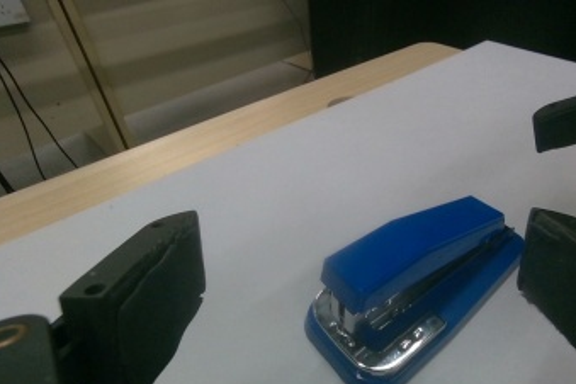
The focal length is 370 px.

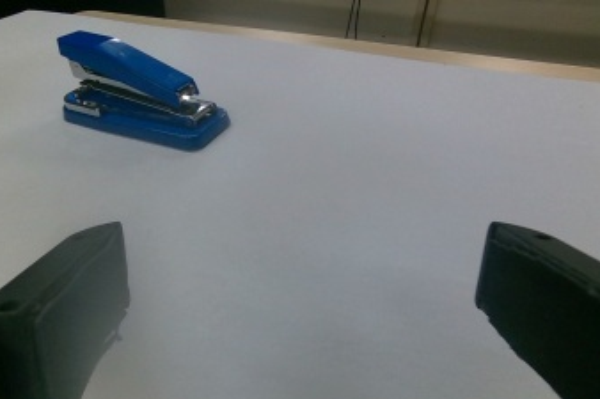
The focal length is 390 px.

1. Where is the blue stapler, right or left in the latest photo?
left
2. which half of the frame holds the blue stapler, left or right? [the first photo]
right
